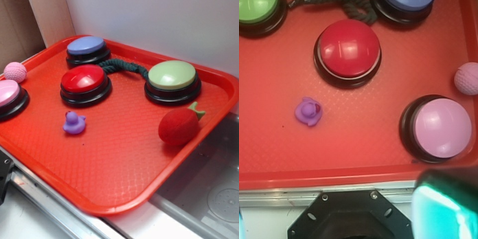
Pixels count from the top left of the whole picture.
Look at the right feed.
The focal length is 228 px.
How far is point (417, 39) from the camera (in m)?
0.30
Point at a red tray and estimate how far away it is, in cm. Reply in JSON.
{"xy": [259, 156], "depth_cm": 28.4}
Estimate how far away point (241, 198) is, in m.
0.28
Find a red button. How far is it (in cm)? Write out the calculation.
Location: (348, 49)
Edge pixels: (321, 61), (377, 36)
Span in the image = √((377 - 321)² + (61 - 36)²) = 61 px
Physical span ≈ 7.2 cm
Depth = focal length × physical span / span in the image = 228 × 7.2 / 61 = 26.9 cm
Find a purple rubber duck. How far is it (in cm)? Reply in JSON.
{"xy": [308, 111], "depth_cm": 26.8}
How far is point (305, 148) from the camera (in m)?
0.29
